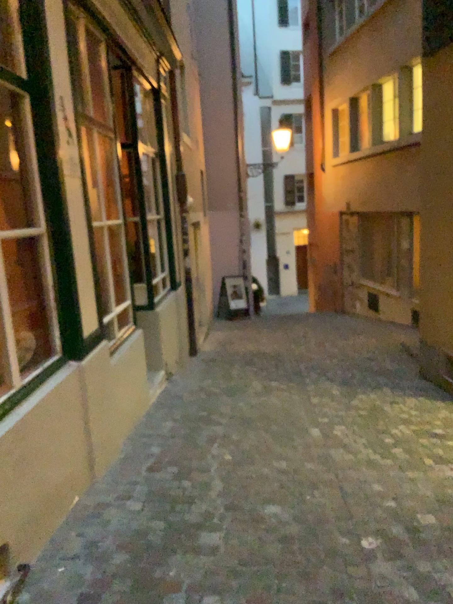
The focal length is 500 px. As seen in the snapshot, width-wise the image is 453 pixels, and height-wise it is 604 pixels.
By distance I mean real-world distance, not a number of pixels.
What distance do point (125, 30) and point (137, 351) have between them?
112 inches

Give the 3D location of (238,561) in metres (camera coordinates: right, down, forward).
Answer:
(0.06, 1.20, 2.26)

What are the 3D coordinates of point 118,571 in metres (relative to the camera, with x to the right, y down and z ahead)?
(-0.47, 1.20, 2.19)

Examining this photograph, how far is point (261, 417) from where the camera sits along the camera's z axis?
432 centimetres

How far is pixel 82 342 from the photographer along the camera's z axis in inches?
126

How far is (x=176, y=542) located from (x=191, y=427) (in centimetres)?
168

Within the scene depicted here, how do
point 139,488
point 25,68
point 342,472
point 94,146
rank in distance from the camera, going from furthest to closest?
1. point 94,146
2. point 342,472
3. point 139,488
4. point 25,68

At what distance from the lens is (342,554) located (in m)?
2.33

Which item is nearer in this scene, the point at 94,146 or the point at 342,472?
the point at 342,472

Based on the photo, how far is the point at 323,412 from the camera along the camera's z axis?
4.44 metres

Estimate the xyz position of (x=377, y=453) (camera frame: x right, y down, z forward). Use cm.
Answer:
(106, 110, 352)

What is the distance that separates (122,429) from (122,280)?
1.36m

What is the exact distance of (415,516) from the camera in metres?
2.65

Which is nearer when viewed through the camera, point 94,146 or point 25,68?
point 25,68

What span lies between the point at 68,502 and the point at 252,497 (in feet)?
3.35

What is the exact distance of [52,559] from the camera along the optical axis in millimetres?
2293

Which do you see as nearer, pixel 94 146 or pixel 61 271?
pixel 61 271

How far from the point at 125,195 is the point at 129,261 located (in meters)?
0.62

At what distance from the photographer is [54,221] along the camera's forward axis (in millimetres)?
2926

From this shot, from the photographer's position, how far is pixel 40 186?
2.83 m

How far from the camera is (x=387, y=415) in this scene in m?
4.33

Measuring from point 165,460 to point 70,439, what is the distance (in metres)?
0.80

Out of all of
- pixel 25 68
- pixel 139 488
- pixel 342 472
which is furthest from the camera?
pixel 342 472
